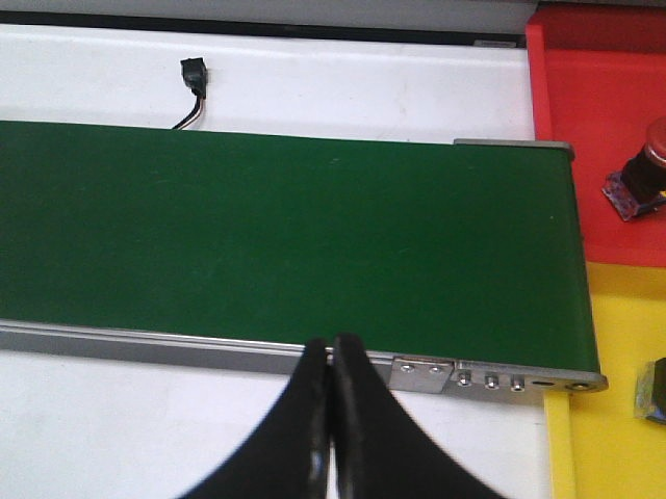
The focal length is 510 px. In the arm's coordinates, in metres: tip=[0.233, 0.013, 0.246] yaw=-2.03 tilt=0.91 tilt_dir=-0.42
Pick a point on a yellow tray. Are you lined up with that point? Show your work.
Yellow tray: pixel (607, 452)
Spot straight below the gripper: (364, 473)
Offset right in the image: about 0.146 m
Offset up in the image: about 0.016 m
Image right, in the arm's axes = (cos(yaw), sin(yaw)) = (cos(-2.03), sin(-2.03)) = (-0.443, -0.896)
Image up, in the arm's axes = (-sin(yaw), cos(yaw)) = (0.896, -0.443)
Move = offset right * image right + offset up * image up = 0.146 * (-0.443, -0.896) + 0.016 * (0.896, -0.443) = (-0.050, -0.138) m
Target = tip + move = (0.233, 0.013) + (-0.050, -0.138) = (0.183, -0.125) m
Length of the move = sqrt((-0.050)^2 + (-0.138)^2) = 0.147 m
Lined up (within 0.02 m)? 0.147 >= 0.02, so no
